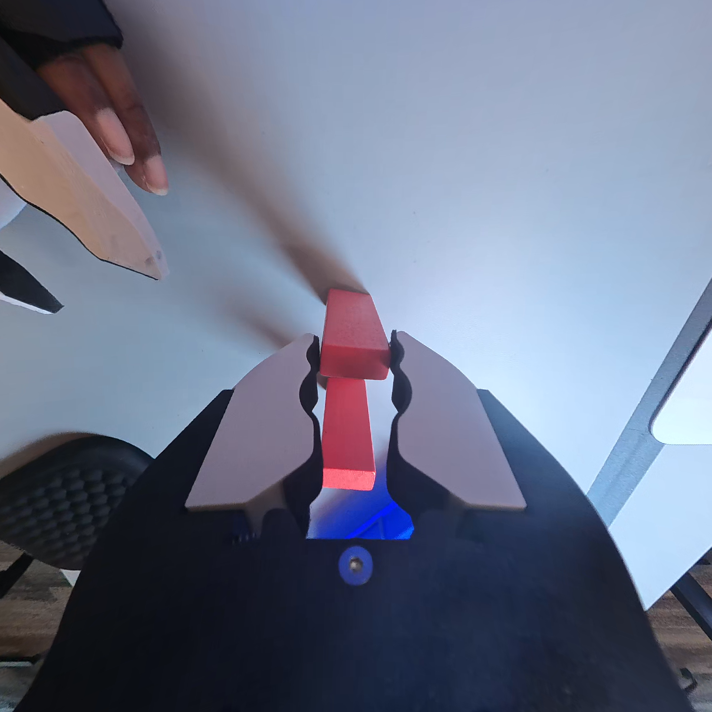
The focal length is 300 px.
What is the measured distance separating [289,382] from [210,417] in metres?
0.025

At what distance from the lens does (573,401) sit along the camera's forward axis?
0.819ft

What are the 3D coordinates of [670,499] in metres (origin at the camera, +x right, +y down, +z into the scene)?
(0.329, 0.150, 0.312)

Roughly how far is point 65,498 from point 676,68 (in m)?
0.504

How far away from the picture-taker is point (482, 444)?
7.6 cm

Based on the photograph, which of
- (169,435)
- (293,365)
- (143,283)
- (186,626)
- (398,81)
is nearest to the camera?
(186,626)

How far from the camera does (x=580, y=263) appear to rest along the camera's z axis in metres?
0.197

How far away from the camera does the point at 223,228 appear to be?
0.595ft

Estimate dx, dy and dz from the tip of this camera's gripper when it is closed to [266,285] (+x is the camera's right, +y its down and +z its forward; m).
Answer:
(-0.060, -0.039, 0.054)

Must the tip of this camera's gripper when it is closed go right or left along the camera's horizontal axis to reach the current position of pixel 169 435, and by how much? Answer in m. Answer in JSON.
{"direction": "left", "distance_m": 0.159}

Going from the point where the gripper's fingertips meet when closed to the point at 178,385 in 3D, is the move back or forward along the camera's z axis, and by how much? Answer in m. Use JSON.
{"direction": "forward", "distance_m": 0.088}

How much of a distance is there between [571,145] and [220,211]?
20.4cm

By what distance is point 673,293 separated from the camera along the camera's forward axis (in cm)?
20.8

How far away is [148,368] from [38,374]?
8.2 cm

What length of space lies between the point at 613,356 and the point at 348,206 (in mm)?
229

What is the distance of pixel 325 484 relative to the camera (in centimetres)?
15.7

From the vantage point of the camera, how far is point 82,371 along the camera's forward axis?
22.4 centimetres

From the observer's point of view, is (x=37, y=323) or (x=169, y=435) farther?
(x=169, y=435)

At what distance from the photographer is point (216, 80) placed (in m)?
0.150

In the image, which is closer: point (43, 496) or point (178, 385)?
point (178, 385)

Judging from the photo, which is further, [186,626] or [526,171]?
[526,171]

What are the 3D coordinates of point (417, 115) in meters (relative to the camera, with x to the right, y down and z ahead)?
(0.032, -0.128, 0.159)

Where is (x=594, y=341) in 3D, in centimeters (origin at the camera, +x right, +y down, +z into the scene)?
(17.9, -1.1, 22.4)

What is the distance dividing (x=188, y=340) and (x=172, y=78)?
14.6cm

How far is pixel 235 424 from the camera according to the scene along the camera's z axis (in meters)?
0.081

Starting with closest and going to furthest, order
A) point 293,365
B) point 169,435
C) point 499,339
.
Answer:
point 293,365, point 499,339, point 169,435

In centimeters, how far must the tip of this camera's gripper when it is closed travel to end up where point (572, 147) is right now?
16.5
